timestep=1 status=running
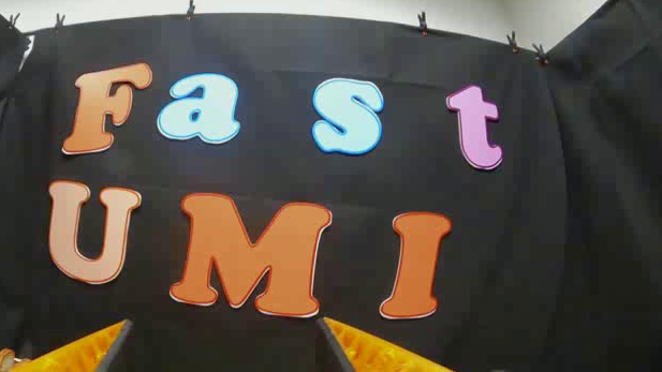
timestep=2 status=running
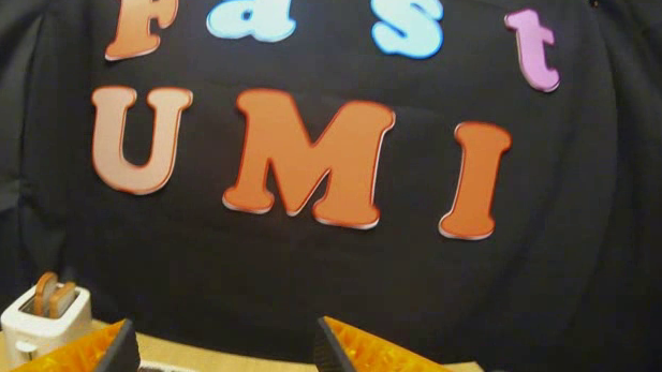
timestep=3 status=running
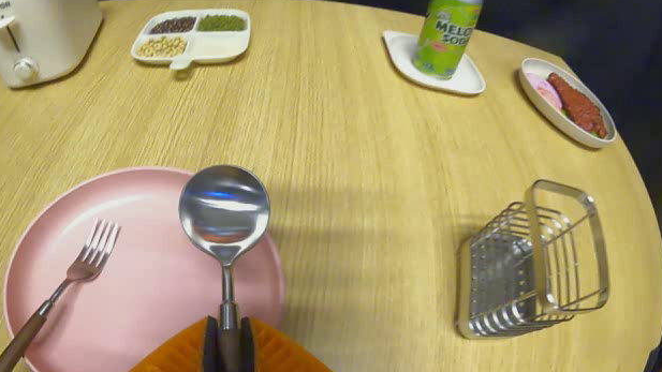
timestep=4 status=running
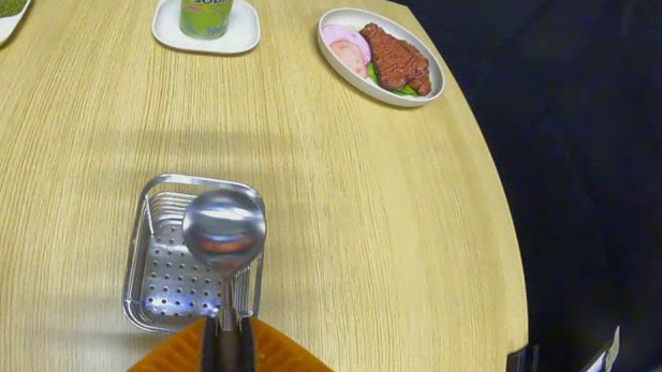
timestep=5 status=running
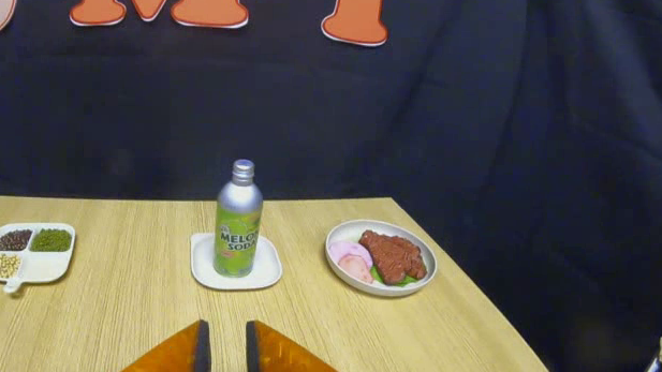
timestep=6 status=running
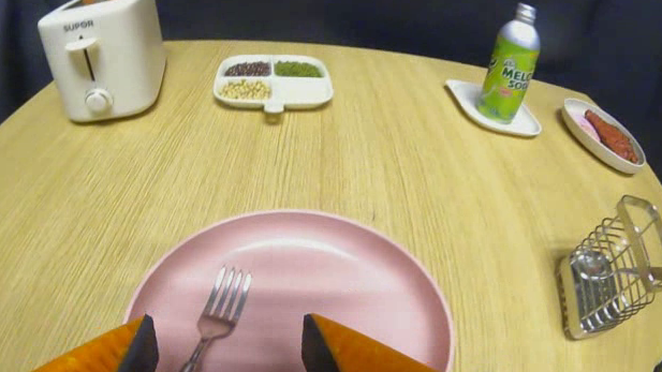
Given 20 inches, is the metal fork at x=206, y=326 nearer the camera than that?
yes
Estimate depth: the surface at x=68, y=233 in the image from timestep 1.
30.0 inches.
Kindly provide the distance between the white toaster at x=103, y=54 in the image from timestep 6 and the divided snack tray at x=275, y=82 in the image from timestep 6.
I get 9.2 inches.
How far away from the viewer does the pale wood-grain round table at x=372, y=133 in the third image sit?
Looks like 14.5 inches.
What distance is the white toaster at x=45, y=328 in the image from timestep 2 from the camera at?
It's 14.5 inches away.
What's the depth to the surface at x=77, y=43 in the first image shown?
Estimated at 37.5 inches.
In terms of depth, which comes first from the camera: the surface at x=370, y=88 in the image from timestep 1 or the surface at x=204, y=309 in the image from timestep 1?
The surface at x=204, y=309 in the image from timestep 1.
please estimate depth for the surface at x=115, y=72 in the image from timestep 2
The depth is 31.9 inches.
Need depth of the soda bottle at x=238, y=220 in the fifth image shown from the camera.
The depth is 17.3 inches.
